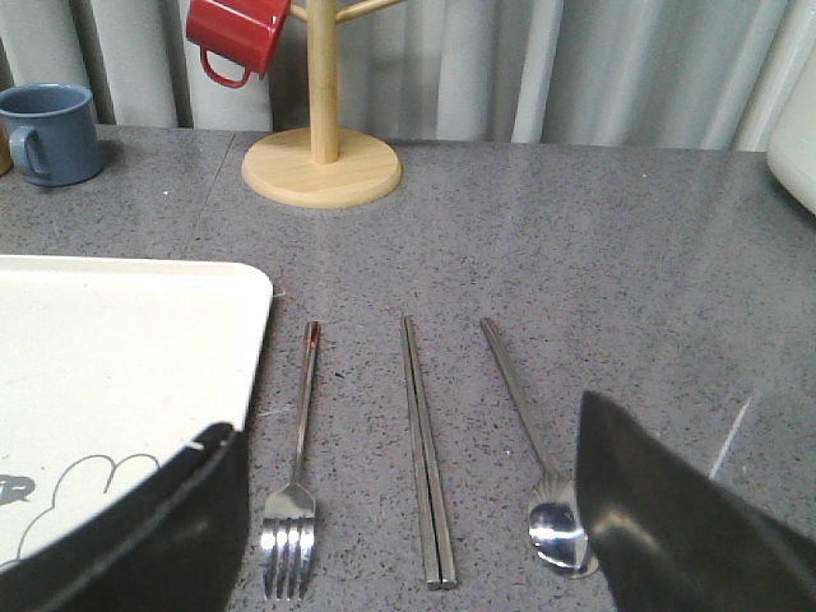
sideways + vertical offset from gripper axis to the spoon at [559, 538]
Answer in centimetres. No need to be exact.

Shift 7 cm right and 15 cm down.

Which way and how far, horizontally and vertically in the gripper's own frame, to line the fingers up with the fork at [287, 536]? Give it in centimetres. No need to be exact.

It's 6 cm left and 14 cm down in the gripper's frame.

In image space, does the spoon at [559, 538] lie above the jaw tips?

No.

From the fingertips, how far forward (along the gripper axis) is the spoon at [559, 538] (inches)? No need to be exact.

The spoon at [559, 538] is 6 in ahead.

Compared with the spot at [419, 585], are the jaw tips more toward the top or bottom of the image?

The jaw tips are closer to the top edge than the spot at [419, 585].

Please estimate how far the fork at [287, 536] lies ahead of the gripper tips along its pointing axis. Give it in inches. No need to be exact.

5 in forward.

